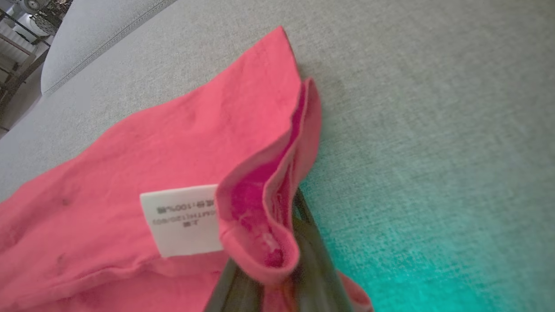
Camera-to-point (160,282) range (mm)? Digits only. 95
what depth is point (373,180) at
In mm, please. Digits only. 91
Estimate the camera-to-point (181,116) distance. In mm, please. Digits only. 132
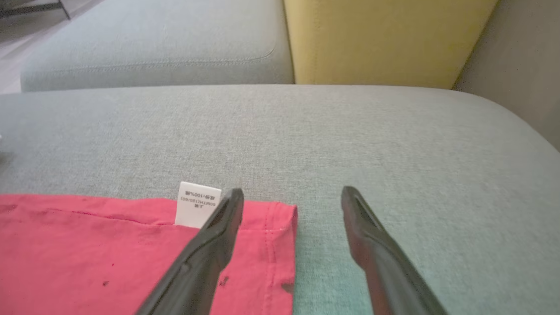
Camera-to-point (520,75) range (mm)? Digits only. 350
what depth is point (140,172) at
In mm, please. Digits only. 207
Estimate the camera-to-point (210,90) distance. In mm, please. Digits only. 332
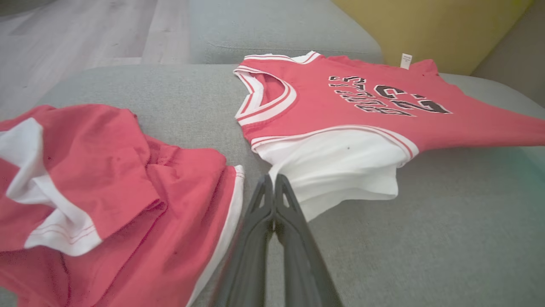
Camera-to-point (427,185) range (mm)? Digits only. 235
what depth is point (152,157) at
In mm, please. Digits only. 201
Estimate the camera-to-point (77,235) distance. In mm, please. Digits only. 128
